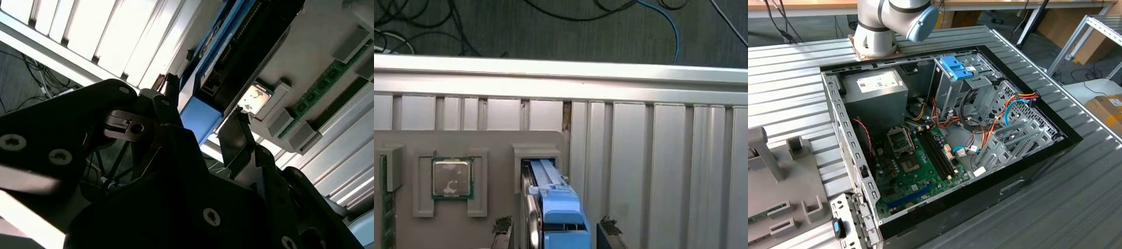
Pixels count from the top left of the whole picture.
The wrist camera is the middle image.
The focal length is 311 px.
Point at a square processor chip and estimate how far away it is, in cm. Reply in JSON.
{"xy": [452, 180], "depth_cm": 27.0}
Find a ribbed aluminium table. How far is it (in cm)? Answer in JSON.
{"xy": [666, 171], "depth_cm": 29.8}
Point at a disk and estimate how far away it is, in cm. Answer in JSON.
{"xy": [562, 237], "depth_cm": 13.3}
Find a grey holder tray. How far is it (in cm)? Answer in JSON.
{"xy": [494, 143], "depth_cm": 28.3}
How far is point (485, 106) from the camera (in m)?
0.294
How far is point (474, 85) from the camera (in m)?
0.291
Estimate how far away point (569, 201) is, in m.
0.140
